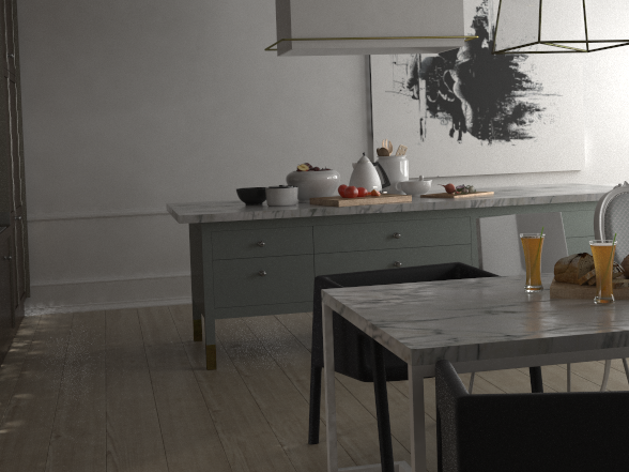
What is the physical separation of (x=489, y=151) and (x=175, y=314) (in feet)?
7.90

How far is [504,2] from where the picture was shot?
2.64m

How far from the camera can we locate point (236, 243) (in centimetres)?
436

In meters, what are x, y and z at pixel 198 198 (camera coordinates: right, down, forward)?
(-0.75, -0.24, 6.16)

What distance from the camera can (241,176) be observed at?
20.4 feet

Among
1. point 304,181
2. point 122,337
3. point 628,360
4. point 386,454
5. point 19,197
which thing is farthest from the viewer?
point 19,197

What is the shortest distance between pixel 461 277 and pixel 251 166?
3109 millimetres

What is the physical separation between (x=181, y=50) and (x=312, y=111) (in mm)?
951

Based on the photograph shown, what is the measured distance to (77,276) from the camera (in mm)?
6041

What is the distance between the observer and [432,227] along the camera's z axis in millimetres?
4559

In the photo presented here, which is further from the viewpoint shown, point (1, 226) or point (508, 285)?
point (1, 226)

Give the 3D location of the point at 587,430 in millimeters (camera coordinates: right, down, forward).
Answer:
(466, 330, 1645)

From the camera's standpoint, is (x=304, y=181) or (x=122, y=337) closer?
(x=304, y=181)

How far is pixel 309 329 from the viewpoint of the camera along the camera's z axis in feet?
17.2

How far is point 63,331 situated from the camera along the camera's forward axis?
5.42m

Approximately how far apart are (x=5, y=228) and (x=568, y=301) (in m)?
3.11

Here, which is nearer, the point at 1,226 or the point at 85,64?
the point at 1,226

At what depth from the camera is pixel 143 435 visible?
347 cm

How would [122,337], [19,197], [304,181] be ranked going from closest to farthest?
1. [304,181]
2. [122,337]
3. [19,197]

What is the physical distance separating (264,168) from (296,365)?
2.11m

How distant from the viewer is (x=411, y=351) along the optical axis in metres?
2.07

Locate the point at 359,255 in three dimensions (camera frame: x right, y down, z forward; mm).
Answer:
(214, 89, 4490)

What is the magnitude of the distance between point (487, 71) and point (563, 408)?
16.7ft
